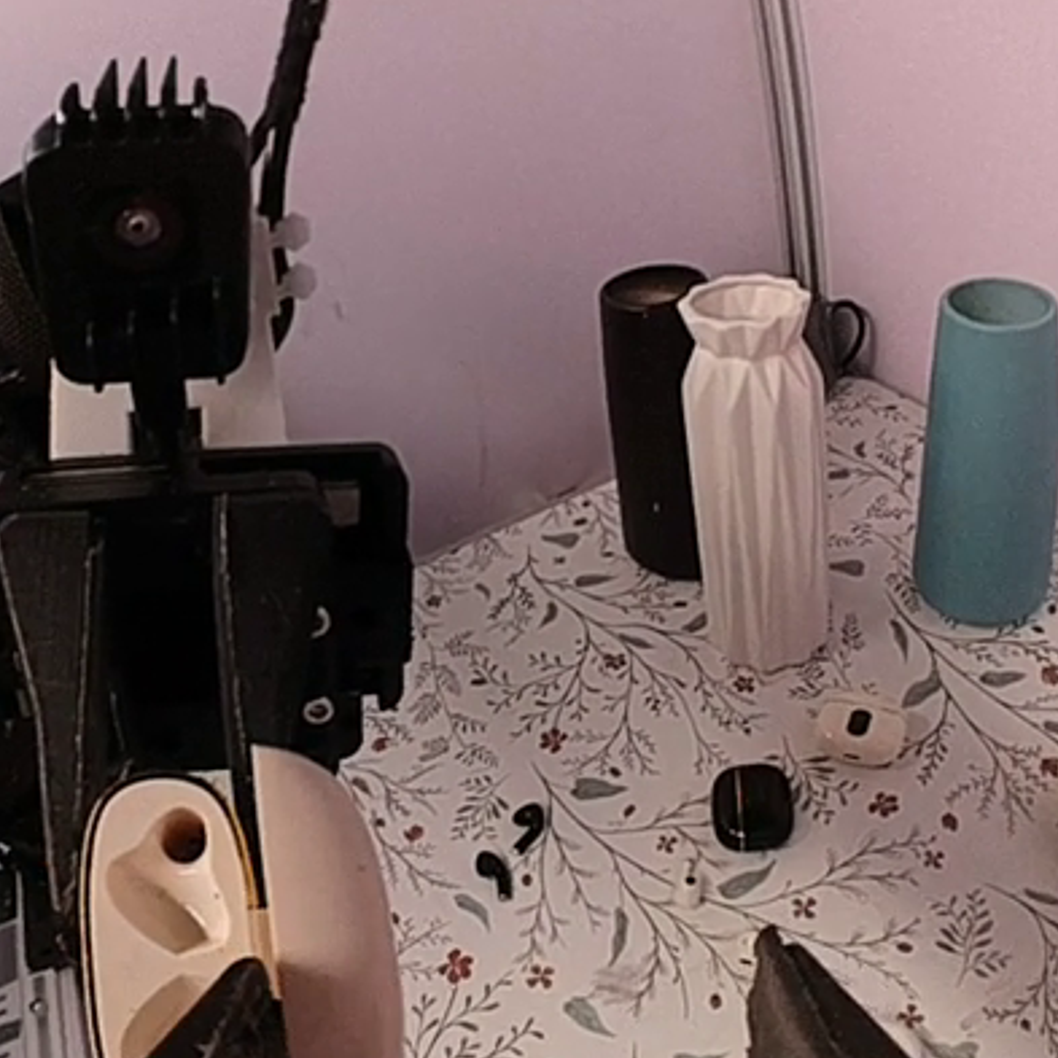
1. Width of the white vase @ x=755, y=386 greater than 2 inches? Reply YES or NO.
YES
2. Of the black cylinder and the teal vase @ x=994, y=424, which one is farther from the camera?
the black cylinder
